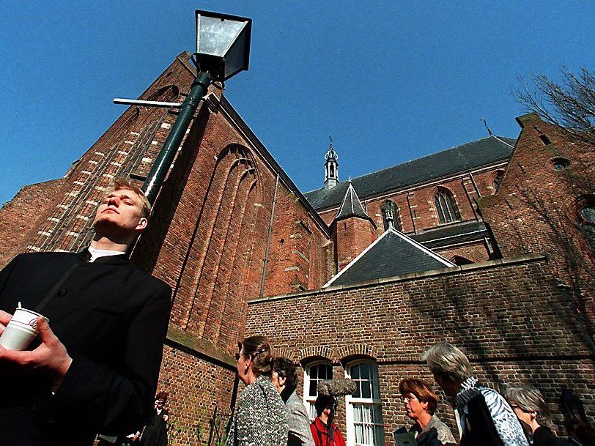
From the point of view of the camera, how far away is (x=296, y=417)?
9.80 feet

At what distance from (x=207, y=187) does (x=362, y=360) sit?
741cm

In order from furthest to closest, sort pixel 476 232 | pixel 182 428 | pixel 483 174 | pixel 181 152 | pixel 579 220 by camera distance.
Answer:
pixel 483 174 → pixel 476 232 → pixel 579 220 → pixel 181 152 → pixel 182 428

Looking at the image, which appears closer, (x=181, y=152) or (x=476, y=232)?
(x=181, y=152)

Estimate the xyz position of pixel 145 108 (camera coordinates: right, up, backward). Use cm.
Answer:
(-639, 480, -1286)

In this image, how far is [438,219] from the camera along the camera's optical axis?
2126cm

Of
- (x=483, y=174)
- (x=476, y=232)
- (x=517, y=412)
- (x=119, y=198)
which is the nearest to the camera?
(x=119, y=198)

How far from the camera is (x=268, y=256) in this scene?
14.1 m

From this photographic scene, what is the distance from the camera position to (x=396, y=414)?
688 centimetres

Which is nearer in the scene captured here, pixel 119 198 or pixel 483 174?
pixel 119 198

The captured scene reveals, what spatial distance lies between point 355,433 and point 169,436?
14.4 ft

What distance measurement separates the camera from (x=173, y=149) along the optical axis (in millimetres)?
2939

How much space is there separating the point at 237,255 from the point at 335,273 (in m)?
7.02

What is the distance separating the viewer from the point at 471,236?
15829 mm

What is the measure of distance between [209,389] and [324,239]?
40.0 feet

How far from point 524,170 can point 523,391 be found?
463 inches

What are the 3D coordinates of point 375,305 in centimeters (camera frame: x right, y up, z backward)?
(209, -222, -834)

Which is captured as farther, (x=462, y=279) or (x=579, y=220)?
(x=579, y=220)

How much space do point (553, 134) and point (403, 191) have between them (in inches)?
452

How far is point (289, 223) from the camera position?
48.4 feet

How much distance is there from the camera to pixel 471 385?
2.35m

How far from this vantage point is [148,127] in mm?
11284

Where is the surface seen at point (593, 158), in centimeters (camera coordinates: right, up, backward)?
(1041, 227, -1115)
